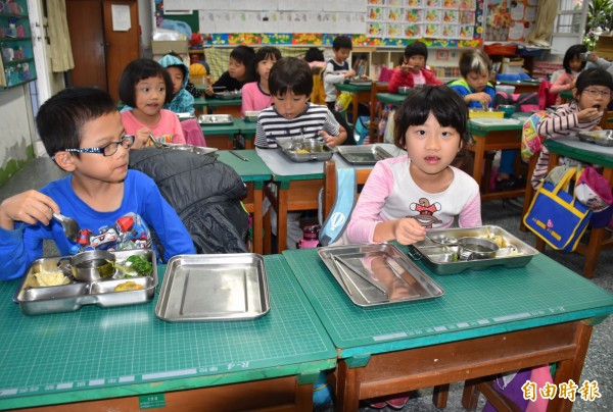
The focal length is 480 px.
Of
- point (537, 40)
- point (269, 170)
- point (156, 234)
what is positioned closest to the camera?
point (156, 234)

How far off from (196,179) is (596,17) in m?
9.03

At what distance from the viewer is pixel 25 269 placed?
1.20 m

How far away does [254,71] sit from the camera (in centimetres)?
449

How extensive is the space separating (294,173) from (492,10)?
26.6 ft

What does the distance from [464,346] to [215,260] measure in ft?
2.06

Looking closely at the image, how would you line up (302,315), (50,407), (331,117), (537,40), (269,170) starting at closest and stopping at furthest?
1. (50,407)
2. (302,315)
3. (269,170)
4. (331,117)
5. (537,40)

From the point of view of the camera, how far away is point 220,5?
7.33 metres

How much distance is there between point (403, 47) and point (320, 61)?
2.77 meters

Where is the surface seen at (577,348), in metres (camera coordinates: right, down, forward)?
(0.67, 0.35, 1.19)

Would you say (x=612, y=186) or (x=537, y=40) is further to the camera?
(x=537, y=40)

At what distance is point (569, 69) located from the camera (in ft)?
18.0

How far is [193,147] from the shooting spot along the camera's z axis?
234 centimetres

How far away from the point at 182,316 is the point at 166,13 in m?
7.12

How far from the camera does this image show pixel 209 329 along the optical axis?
970 millimetres

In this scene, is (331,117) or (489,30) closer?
(331,117)

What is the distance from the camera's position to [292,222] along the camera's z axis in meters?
2.72

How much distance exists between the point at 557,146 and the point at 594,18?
6.93 meters

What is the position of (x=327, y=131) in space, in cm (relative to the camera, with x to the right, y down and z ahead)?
(13, -46, 296)

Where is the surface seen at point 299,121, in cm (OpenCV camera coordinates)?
(-4, -51, 295)

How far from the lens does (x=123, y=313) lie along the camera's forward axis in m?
1.02

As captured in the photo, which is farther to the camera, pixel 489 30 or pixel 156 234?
pixel 489 30

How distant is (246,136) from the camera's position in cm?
356
